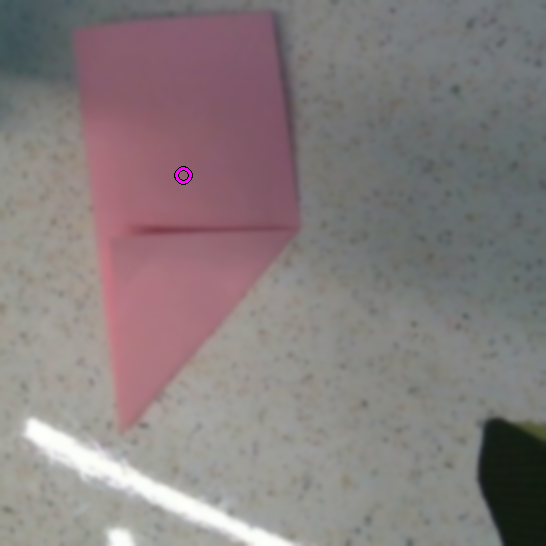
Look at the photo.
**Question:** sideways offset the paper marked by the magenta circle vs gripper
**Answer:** left by 2 cm

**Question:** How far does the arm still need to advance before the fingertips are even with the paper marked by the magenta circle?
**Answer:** 18 cm

